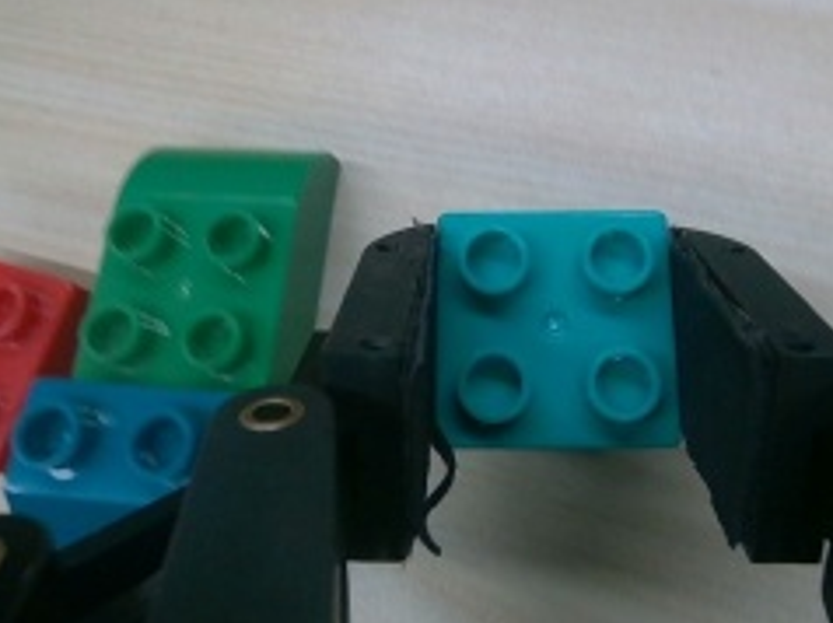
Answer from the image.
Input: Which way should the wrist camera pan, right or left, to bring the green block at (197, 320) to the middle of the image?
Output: Left.
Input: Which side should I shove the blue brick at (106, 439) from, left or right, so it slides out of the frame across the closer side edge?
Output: Right.
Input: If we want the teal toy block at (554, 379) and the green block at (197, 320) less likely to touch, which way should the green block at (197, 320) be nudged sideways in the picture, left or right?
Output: Left.
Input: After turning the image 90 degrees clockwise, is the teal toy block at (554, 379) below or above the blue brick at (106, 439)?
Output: Below.
